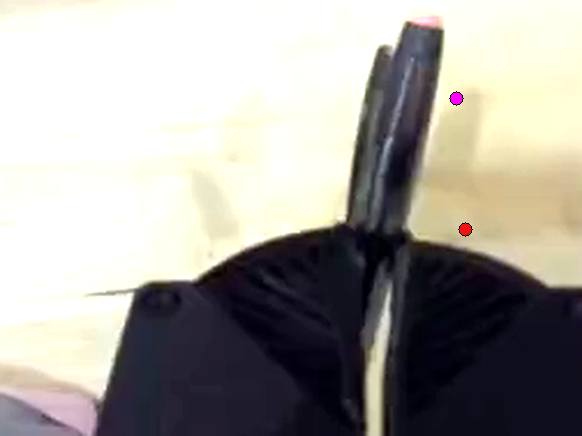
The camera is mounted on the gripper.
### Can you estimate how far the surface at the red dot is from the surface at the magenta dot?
2.2 inches.

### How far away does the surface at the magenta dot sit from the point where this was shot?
13.6 inches.

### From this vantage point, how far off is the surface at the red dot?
13.4 inches.

